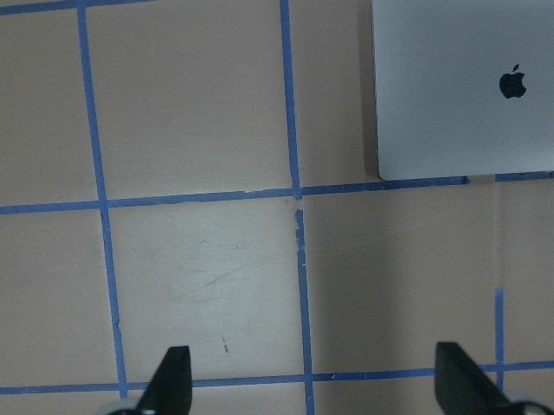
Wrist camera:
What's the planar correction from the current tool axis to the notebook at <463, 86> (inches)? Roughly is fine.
right: 8 in, up: 6 in
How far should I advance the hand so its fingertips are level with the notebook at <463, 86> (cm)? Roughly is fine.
32 cm
